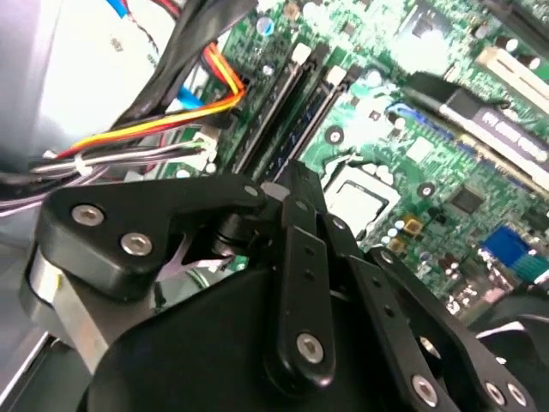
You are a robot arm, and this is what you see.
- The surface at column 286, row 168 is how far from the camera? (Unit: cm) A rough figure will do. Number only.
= 16
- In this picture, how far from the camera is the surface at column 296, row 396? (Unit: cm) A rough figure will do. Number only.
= 6
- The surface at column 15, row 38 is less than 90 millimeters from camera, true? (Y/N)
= N
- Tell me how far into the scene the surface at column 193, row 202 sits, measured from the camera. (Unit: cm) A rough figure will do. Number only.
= 10
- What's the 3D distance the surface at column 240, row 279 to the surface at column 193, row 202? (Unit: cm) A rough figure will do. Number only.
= 3
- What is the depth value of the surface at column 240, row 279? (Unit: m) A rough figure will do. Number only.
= 0.08
